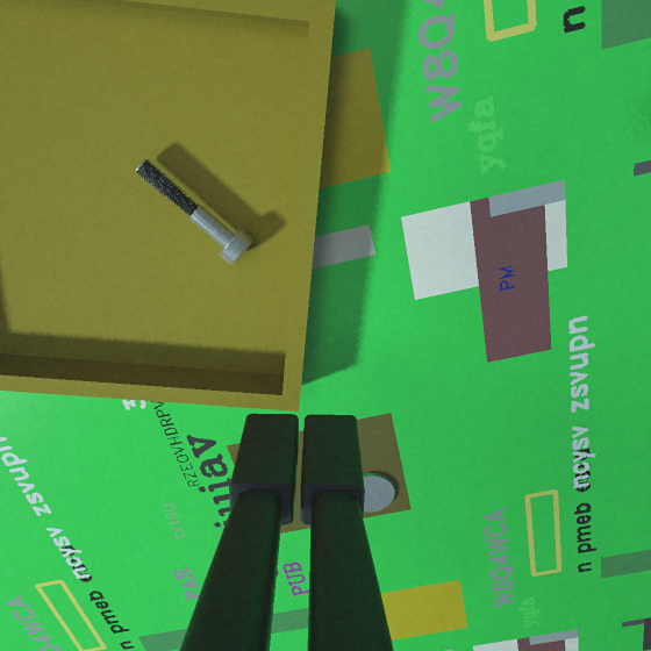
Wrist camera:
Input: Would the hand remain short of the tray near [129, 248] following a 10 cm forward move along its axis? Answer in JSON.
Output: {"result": false}
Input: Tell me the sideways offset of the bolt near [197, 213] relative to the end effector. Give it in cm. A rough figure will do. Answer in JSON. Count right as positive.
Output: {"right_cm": -4}
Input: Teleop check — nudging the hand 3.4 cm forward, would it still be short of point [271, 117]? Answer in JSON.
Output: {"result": true}
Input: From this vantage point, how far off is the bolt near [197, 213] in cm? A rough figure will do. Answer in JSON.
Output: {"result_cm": 16}
